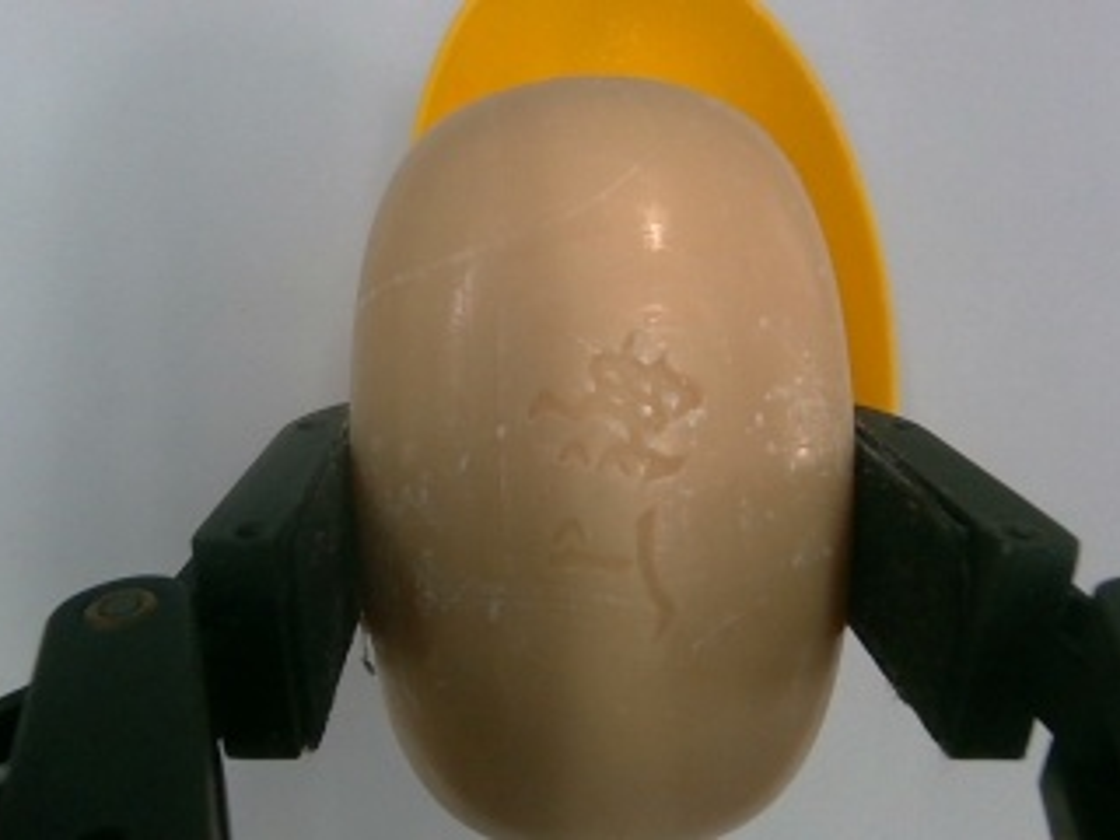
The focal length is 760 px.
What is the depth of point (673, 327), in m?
0.068
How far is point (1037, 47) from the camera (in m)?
0.184
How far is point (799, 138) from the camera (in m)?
0.173
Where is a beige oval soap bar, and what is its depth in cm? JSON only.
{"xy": [603, 432], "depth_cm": 6.8}
